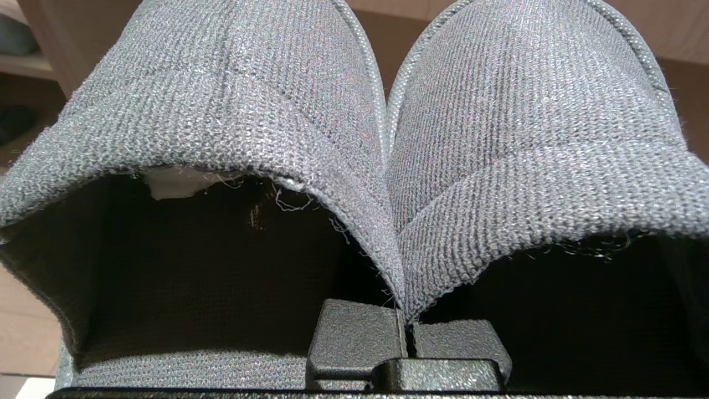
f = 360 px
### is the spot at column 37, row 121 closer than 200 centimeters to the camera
yes

